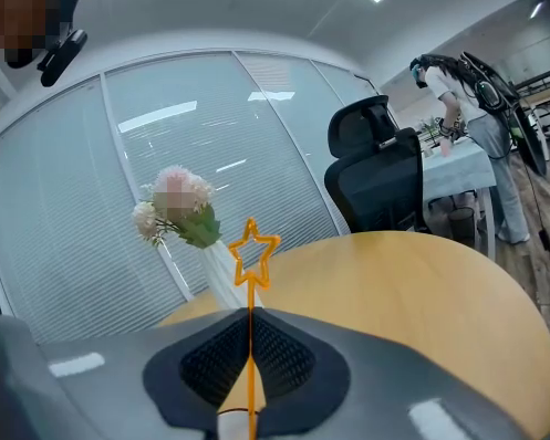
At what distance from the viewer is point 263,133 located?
1.090 m

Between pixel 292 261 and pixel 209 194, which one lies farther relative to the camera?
pixel 292 261

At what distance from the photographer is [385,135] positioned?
515 mm

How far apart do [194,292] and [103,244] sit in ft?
1.692

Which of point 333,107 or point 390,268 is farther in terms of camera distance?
point 333,107

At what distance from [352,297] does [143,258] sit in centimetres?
84.9

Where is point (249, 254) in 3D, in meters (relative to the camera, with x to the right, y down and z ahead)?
(-0.139, 0.193, 0.903)

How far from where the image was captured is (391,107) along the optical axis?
280.3cm

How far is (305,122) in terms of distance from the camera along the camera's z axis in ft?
4.349

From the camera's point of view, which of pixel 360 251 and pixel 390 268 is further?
pixel 360 251

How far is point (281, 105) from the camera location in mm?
1229

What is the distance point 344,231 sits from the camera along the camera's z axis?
4.298 ft

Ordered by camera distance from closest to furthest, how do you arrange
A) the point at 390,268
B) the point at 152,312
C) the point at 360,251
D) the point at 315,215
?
the point at 390,268 → the point at 360,251 → the point at 152,312 → the point at 315,215

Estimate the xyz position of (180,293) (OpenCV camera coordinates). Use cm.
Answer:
(-45.6, 36.6, 70.1)

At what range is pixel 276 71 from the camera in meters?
1.307

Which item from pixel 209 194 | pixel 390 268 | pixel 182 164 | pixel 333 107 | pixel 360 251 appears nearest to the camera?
pixel 209 194

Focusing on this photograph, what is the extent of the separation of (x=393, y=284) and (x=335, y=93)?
2.264 meters

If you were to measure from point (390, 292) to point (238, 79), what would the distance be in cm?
156.4

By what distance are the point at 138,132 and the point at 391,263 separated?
1.225 metres

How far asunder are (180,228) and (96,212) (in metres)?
0.777

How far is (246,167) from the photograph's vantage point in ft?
3.213

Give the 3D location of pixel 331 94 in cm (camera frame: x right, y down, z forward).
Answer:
(68.7, -144.3, 167.0)

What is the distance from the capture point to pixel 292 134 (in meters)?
1.216
